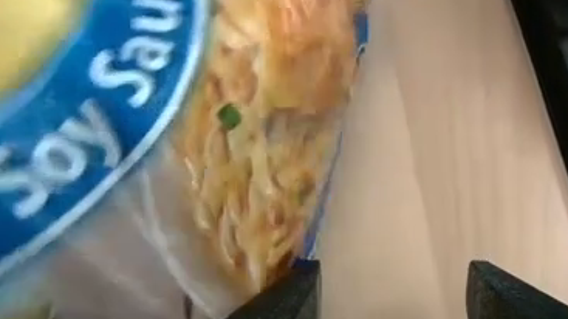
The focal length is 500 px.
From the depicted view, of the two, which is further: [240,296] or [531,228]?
[531,228]

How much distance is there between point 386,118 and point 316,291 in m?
0.06

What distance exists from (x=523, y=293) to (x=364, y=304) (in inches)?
1.74

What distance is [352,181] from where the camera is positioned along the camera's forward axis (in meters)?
0.13

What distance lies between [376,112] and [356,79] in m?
0.01

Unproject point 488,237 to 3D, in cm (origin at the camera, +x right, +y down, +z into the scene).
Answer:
(5.5, 2.1, 12.8)

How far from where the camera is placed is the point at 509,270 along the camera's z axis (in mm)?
125

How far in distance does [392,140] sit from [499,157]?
0.107ft

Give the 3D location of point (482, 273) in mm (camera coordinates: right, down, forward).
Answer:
(39, 22, 93)

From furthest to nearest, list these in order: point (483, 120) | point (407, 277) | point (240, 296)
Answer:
1. point (483, 120)
2. point (407, 277)
3. point (240, 296)

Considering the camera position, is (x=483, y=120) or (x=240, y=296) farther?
(x=483, y=120)

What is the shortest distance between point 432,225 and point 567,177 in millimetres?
48

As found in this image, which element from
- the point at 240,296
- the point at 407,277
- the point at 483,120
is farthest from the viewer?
the point at 483,120

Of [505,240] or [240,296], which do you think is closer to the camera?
[240,296]

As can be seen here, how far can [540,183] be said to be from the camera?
0.14 m

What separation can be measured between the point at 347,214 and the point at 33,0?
80 millimetres

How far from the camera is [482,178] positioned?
5.35 inches

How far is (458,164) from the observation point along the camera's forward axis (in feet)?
0.45

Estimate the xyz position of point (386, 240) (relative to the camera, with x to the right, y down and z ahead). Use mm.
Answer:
(26, 21, 125)

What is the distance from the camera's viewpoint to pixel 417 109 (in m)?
0.14

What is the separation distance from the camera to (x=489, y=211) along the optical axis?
0.432 feet

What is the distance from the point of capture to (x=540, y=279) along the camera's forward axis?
0.410 feet

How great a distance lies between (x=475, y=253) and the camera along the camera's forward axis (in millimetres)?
126
